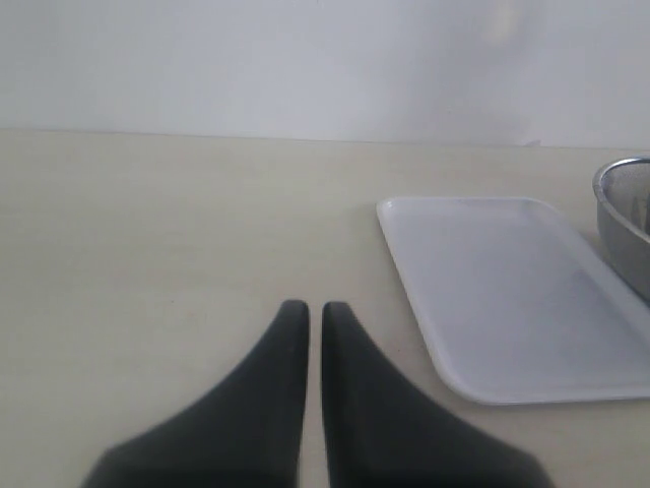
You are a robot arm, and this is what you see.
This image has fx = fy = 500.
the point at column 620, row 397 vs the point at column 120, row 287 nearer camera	point at column 620, row 397
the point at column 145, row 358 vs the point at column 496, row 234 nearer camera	point at column 145, row 358
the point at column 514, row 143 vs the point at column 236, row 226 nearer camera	point at column 236, row 226
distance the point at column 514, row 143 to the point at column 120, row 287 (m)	0.548
